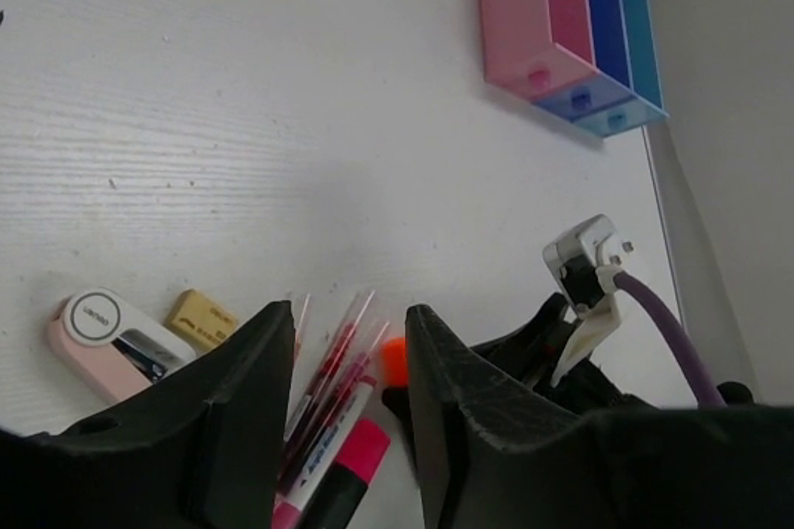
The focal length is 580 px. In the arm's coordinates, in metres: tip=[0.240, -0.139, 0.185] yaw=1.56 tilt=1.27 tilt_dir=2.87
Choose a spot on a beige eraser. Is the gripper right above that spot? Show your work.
Beige eraser: at (205, 317)
Spot straight below the gripper: (136, 360)
Gap right in the image: about 0.037 m
Gap up in the image: about 0.025 m
Image right, in the arm's axes = (cos(yaw), sin(yaw)) = (cos(1.56), sin(1.56)) = (0.011, 1.000)
Image up, in the arm's axes = (-sin(yaw), cos(yaw)) = (-1.000, 0.011)
Move = gap right * image right + gap up * image up = 0.037 * (0.011, 1.000) + 0.025 * (-1.000, 0.011) = (-0.025, 0.037) m
Target = tip + move = (0.240, -0.139) + (-0.025, 0.037) = (0.215, -0.102) m
Distance to move = sqrt((-0.025)^2 + 0.037^2) = 0.045 m
Lined up (within 0.02 m)? 0.045 >= 0.02, so no
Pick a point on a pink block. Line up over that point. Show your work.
Pink block: at (116, 339)
Spot straight below the gripper: (136, 360)
Gap right in the image: about -0.010 m
Gap up in the image: about 0.009 m
Image right, in the arm's axes = (cos(yaw), sin(yaw)) = (cos(1.56), sin(1.56)) = (0.011, 1.000)
Image up, in the arm's axes = (-sin(yaw), cos(yaw)) = (-1.000, 0.011)
Move = gap right * image right + gap up * image up = -0.010 * (0.011, 1.000) + 0.009 * (-1.000, 0.011) = (-0.009, -0.010) m
Target = tip + move = (0.240, -0.139) + (-0.009, -0.010) = (0.231, -0.149) m
Distance to move = sqrt((-0.009)^2 + (-0.010)^2) = 0.013 m
Lined up before moving (within 0.02 m)? 0.013 < 0.02, so yes
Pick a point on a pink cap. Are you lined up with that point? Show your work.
Pink cap: at (362, 450)
Spot straight below the gripper: (136, 360)
Gap right in the image: about 0.143 m
Gap up in the image: about -0.044 m
Image right, in the arm's axes = (cos(yaw), sin(yaw)) = (cos(1.56), sin(1.56)) = (0.011, 1.000)
Image up, in the arm's axes = (-sin(yaw), cos(yaw)) = (-1.000, 0.011)
Move = gap right * image right + gap up * image up = 0.143 * (0.011, 1.000) + (-0.044) * (-1.000, 0.011) = (0.046, 0.143) m
Target = tip + move = (0.240, -0.139) + (0.046, 0.143) = (0.286, 0.004) m
Distance to move = sqrt(0.046^2 + 0.143^2) = 0.150 m
Lined up (within 0.02 m)? 0.150 >= 0.02, so no
